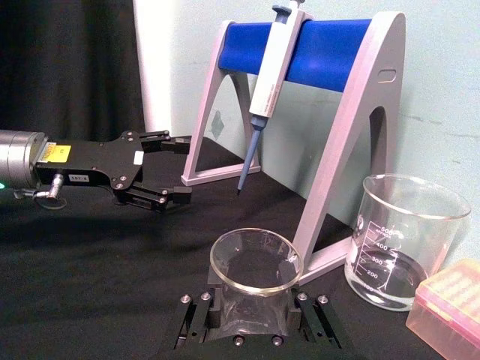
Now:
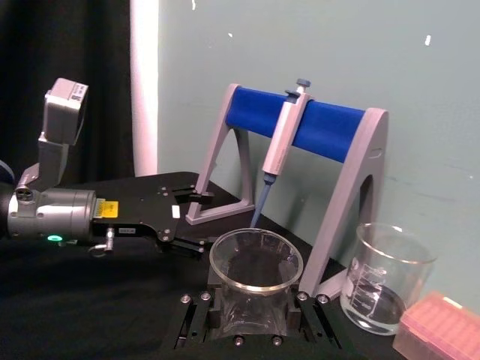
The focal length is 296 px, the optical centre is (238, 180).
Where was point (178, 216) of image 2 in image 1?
[139, 162]
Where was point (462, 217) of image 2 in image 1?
out of view
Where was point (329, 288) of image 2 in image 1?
[331, 254]
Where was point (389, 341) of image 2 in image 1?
[403, 319]
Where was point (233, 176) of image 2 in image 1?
[238, 136]
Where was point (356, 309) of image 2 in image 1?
[362, 279]
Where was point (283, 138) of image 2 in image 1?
[272, 69]
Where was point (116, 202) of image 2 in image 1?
[68, 147]
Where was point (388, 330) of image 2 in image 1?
[403, 304]
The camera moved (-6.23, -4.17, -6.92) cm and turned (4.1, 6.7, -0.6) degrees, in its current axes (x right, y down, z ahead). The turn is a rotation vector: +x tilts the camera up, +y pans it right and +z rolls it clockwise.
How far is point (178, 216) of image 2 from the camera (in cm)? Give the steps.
In image 1: (139, 162)
Lens distortion: small
Without the rotation = (139, 162) rotated by (-4.1, -6.7, 0.6) degrees = (99, 182)
Shift in x = 99 - 178 = -79 px
Pixels from centre = 99 - 238 = -139 px
Depth = (focal length * move right - pixels from centre * move ahead) / shift = (296 * (-6.23) - (-139) * (-6.92)) / (-79) = (-1844.08 - 961.88) / (-79) = -2805.96 / (-79) = 35.5 cm
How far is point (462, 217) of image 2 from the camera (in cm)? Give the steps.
In image 1: out of view, so can't triangulate
Estimated depth: about 36.6 cm
